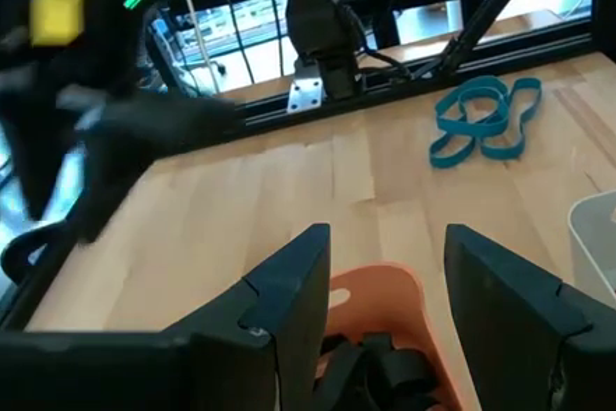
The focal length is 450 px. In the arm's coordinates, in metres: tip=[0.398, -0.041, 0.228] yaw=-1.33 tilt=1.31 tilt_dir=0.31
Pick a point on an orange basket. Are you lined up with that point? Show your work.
Orange basket: at (382, 308)
Going straight down, the gripper lands: below the picture
Offset right in the picture ≈ -0.038 m
Offset up in the picture ≈ 0.124 m
Picture right, in the arm's axes = (cos(yaw), sin(yaw)) = (cos(-1.33), sin(-1.33)) = (0.238, -0.971)
Picture up, in the arm's axes = (-sin(yaw), cos(yaw)) = (0.971, 0.238)
Move = offset right × picture right + offset up × picture up = -0.038 × (0.238, -0.971) + 0.124 × (0.971, 0.238) = (0.111, 0.066) m
Goal = tip + move = (0.398, -0.041) + (0.111, 0.066) = (0.509, 0.025) m
Distance to move = √(0.111² + 0.066²) = 0.129 m
Lined up (within 0.02 m)? 0.129 ≥ 0.02, so no
